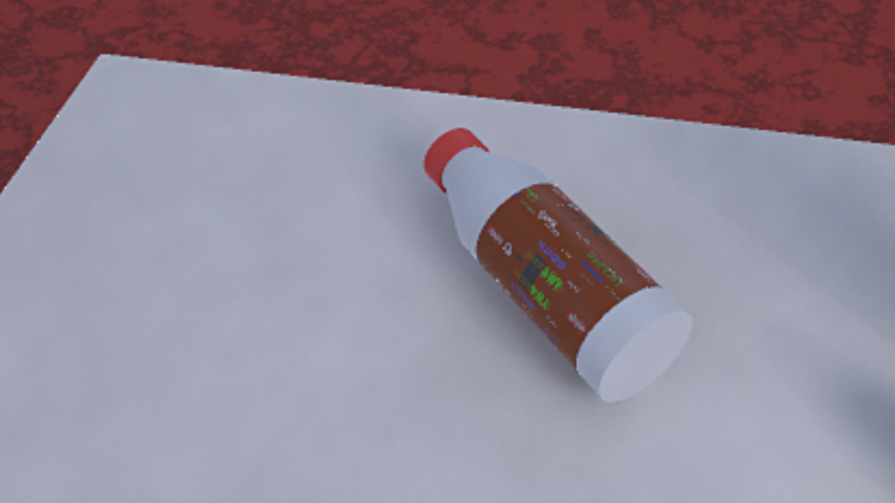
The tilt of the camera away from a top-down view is 40 deg.
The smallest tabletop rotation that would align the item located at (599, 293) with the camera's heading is 29 deg.
